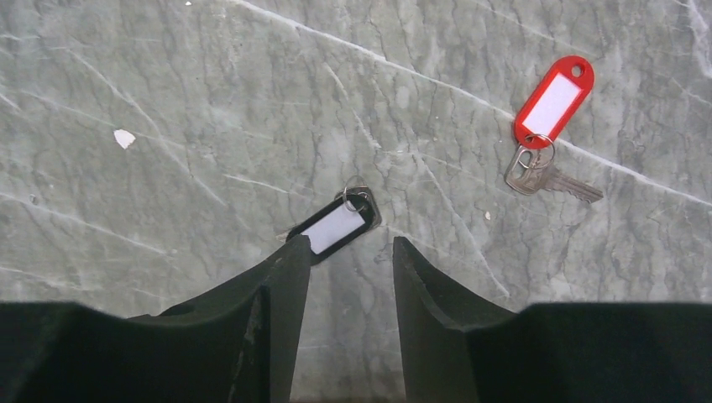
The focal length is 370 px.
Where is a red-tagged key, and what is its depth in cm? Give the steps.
Position in the image: (555, 101)
Edges: (523, 144), (585, 59)
Span in pixels = sqrt((585 - 523)**2 + (144 - 59)**2) = 105 px
True span ~ 4.9 cm
Depth = focal length * true span / span in pixels = 370 * 4.9 / 105 = 17.3 cm
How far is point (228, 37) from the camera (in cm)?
16.6
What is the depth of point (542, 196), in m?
0.187
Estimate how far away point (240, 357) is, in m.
0.067
